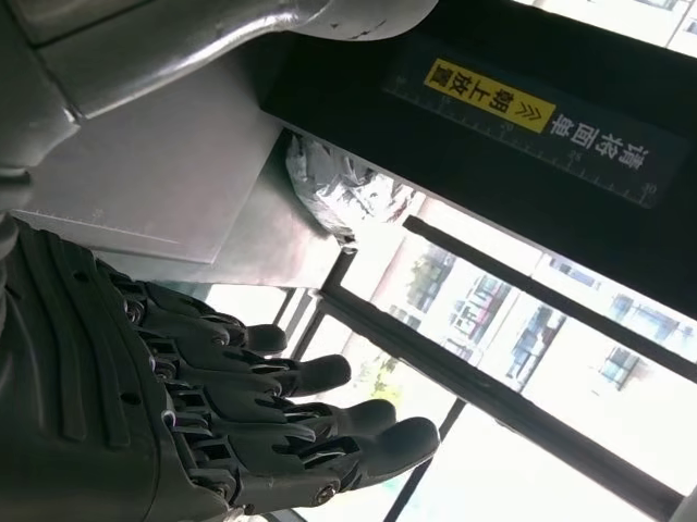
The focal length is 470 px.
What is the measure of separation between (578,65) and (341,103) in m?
0.179

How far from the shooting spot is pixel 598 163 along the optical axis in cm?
33.2

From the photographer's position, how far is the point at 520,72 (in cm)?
35.2

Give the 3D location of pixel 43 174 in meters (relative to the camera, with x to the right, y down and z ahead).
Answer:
(-0.181, -0.051, 0.271)

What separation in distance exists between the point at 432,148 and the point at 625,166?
0.436 feet

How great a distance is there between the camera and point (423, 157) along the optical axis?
369mm

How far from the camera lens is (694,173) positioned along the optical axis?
0.314 metres

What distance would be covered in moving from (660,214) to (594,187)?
0.045m

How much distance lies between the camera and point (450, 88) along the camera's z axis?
36.7 centimetres

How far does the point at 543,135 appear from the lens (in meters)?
0.344

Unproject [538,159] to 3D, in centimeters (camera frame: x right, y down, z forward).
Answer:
(13.7, -7.3, 34.3)

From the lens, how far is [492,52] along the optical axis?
1.178 ft

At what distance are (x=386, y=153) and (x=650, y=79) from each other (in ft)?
0.618

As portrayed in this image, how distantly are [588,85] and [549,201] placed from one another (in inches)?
3.43

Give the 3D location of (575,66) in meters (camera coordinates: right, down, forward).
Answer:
(0.163, -0.140, 0.342)

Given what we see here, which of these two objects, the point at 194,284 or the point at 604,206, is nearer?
the point at 604,206

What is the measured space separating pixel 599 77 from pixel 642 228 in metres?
0.111

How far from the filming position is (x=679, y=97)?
0.321 metres

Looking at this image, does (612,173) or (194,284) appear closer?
(612,173)

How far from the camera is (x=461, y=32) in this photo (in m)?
0.367
